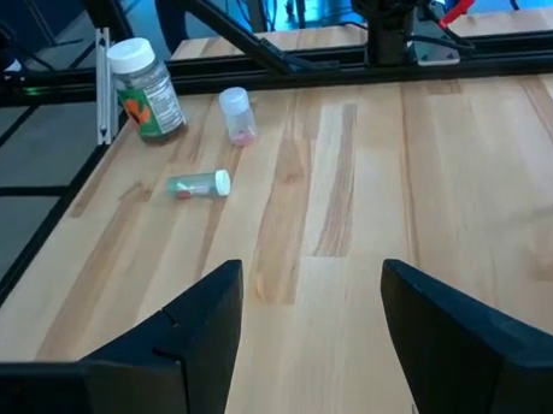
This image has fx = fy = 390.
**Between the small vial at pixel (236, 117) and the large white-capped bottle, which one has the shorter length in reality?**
small vial

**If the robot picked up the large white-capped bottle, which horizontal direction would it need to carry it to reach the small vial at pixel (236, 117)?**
right

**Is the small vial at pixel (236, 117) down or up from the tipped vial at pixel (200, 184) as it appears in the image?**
up

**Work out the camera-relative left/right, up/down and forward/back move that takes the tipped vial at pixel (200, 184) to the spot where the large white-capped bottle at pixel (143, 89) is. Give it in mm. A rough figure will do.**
70 left, 109 up, 29 forward

